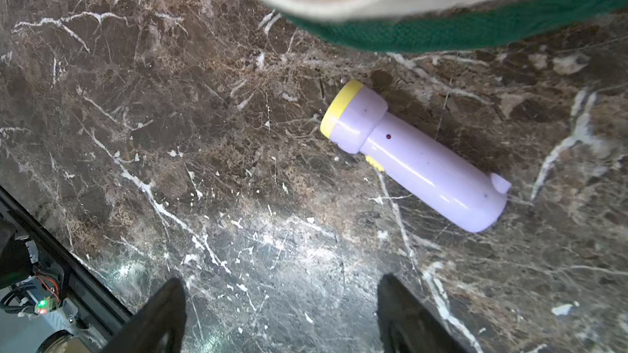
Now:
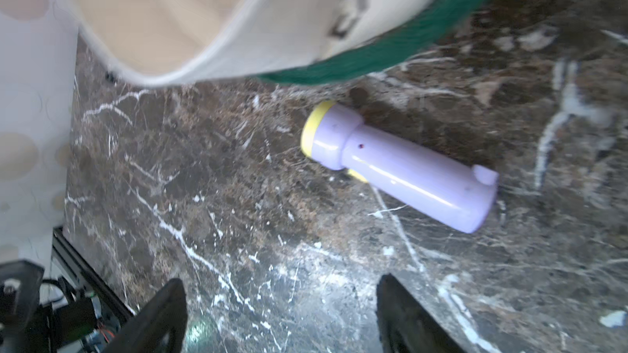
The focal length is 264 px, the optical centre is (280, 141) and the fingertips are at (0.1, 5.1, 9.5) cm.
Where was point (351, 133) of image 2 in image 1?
[380, 121]
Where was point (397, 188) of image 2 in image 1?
[417, 183]
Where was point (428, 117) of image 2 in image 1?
[448, 116]
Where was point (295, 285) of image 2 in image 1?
[279, 254]
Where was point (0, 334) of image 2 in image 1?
out of view
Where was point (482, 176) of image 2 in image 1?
[499, 185]
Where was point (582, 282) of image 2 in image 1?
[546, 279]
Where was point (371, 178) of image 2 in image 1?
[390, 169]
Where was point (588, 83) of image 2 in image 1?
[600, 116]
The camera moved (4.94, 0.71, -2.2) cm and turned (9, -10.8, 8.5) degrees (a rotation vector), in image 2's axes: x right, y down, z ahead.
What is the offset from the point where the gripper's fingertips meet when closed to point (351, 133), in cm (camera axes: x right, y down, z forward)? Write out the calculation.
In image 1: (380, 121)
Lens distortion: small
Corrected for the turn = (380, 121) rotated by (-9, 10.8, -8.5) degrees = (440, 143)
Parallax in x = 440 - 351 = 89 px
Pixels from centre = 440 - 280 = 160 px
Depth = (focal length × move right - pixels from centre × move ahead) / parallax = (264 × 4.94 - 160 × (-2.2)) / 89 = (1304.16 - (-352)) / 89 = 1656.16 / 89 = 18.6 cm
Right of the camera = (x - centre x) × depth / focal length = (351 - 280) × 18.6 / 264 = 5.0 cm
Down from the camera = (y - centre y) × depth / focal length = (133 - 141) × 18.6 / 264 = -0.6 cm
From the fingertips = (right, down, depth) - fingertips = (5.0, -0.6, 18.6) - (0.1, 5.1, 9.5) = (4.9, -5.7, 9.1) cm
Would closing now pinch that exact spot? no
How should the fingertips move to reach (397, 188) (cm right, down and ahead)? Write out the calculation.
In image 1: (417, 183)
Lens distortion: small
Corrected for the turn = (417, 183) rotated by (-9, 10.8, -8.5) degrees = (504, 207)
Parallax in x = 504 - 397 = 107 px
Pixels from centre = 504 - 280 = 224 px
Depth = (focal length × move right - pixels from centre × move ahead) / parallax = (264 × 4.94 - 224 × (-2.2)) / 107 = (1304.16 - (-492.8)) / 107 = 1796.96 / 107 = 16.8 cm
Right of the camera ≈ 7.4 cm
Down from the camera ≈ 2.8 cm
From the fingertips = (right, down, depth) - fingertips = (7.4, 2.8, 16.8) - (0.1, 5.1, 9.5) = (7.3, -2.3, 7.3) cm
Would closing now pinch that exact spot? no
